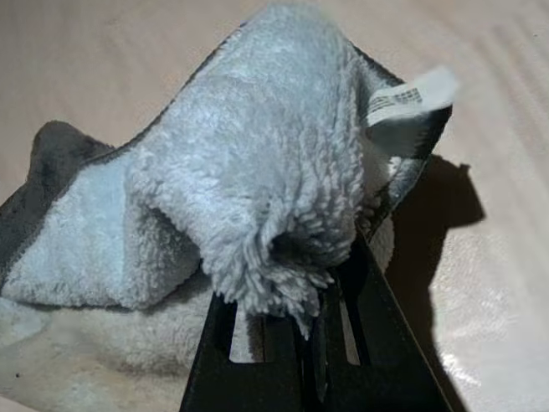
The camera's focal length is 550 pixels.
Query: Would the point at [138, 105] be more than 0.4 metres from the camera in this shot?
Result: no
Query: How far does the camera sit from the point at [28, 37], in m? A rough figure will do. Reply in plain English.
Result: Around 0.32 metres.
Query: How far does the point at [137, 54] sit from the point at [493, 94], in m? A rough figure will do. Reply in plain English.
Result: 0.17 metres
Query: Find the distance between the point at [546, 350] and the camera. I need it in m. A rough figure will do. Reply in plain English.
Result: The point at [546, 350] sits about 0.18 metres away.
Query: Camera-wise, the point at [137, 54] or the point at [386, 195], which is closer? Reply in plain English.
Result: The point at [386, 195].
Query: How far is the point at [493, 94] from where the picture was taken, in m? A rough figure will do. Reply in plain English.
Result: The depth is 0.22 metres.
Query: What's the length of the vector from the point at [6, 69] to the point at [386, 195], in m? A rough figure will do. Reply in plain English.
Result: My estimate is 0.27 metres.
